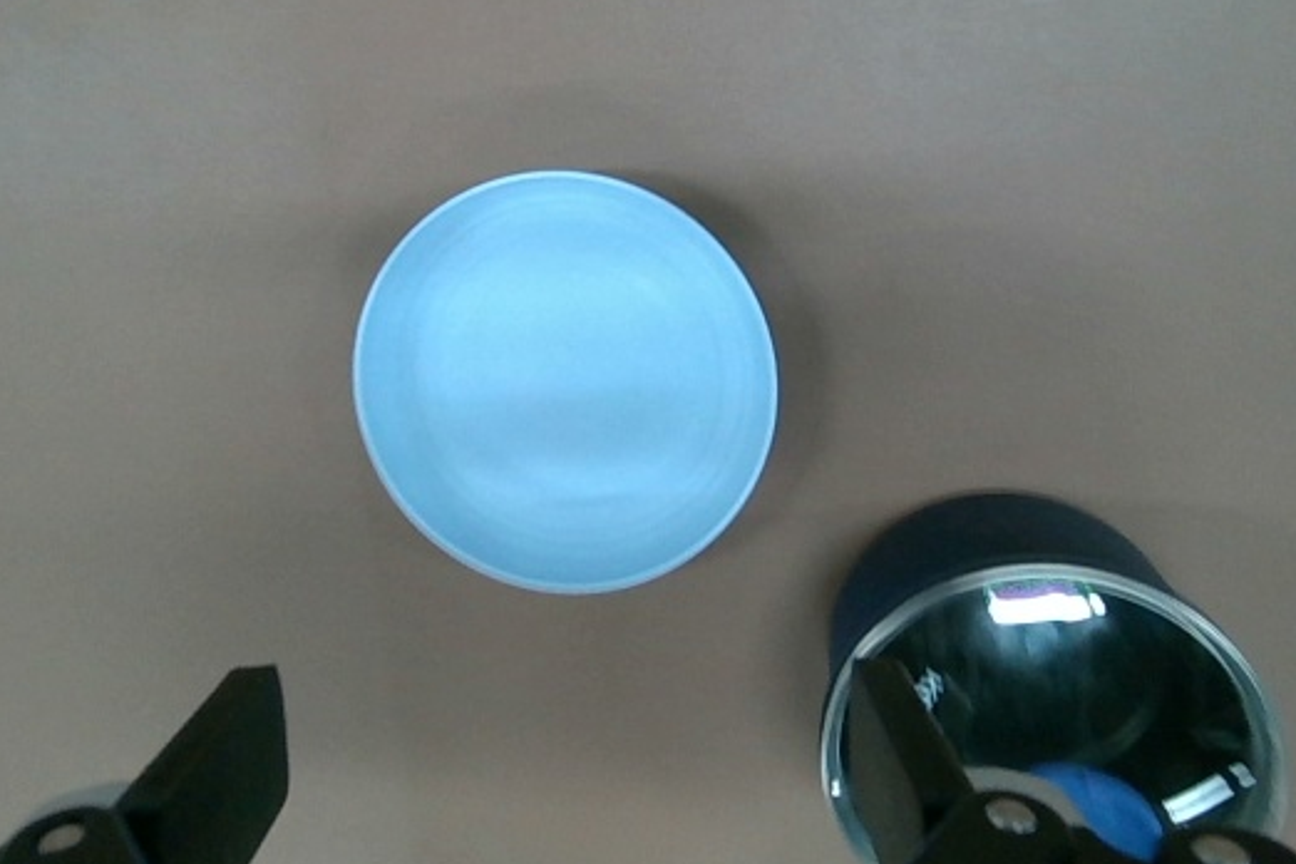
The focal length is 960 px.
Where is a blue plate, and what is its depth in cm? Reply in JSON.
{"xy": [567, 393], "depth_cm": 46.9}
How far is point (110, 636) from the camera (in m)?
0.553
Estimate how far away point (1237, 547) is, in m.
0.431
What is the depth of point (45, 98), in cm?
49.0
